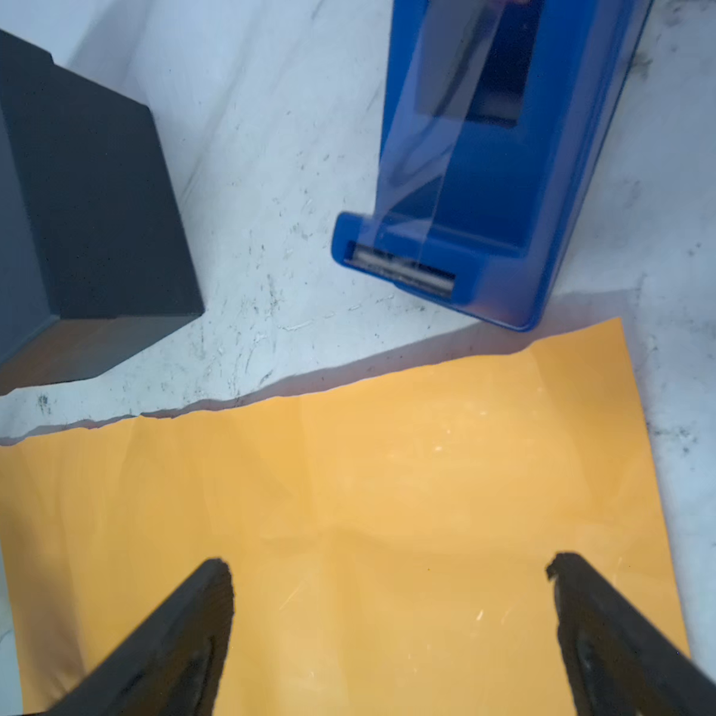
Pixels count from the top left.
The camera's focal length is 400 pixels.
The planar move that aligns the end effector with the blue tape dispenser at 507,73 is 3cm to the right and 10cm up.
The forward offset of the dark matte box at 57,264 from the gripper's fingertips along the approach axis is 11cm.
From the wrist cam's viewpoint, getting the tool on the dark matte box at 57,264 means going up.
The along-axis distance from the fingertips to the blue tape dispenser at 507,73 works out to 5cm.
Measured at the fingertips, my distance to the paper at 388,503 is 9cm.
